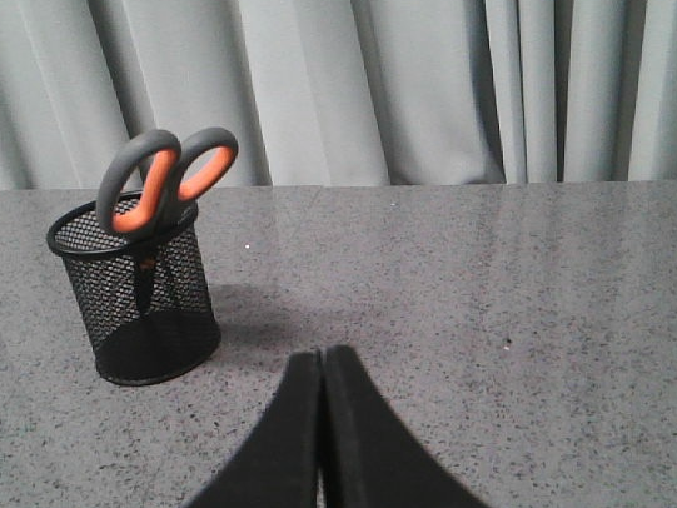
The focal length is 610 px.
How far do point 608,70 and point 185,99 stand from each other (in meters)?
0.419

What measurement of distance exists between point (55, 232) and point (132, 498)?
0.162 meters

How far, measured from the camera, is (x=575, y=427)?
31.9cm

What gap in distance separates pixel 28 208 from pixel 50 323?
26.9 cm

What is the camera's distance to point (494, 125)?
62.6 centimetres

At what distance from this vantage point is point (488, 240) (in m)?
0.500

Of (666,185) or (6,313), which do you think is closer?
(6,313)

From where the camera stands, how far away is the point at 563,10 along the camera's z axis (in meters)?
0.560

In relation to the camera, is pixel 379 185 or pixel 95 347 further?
pixel 379 185

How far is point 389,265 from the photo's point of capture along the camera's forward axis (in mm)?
481

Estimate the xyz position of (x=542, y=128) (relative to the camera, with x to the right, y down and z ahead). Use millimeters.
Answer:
(198, -123, 599)

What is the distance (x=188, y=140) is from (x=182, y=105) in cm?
35.8

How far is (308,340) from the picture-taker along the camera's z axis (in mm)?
406

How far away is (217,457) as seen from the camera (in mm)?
324

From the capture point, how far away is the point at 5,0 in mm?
652

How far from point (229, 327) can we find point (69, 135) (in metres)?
0.383

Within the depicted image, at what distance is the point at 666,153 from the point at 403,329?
0.356 metres

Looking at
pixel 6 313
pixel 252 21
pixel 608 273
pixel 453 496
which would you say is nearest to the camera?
pixel 453 496

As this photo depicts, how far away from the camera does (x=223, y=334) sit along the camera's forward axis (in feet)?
1.383

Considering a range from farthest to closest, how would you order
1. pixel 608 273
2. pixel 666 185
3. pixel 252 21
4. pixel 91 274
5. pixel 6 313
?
pixel 252 21, pixel 666 185, pixel 6 313, pixel 608 273, pixel 91 274

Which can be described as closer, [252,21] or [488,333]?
[488,333]

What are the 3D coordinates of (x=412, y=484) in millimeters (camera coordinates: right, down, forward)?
(8, 26, 72)

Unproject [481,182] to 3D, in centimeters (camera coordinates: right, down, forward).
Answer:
(15.2, -7.7, 65.3)
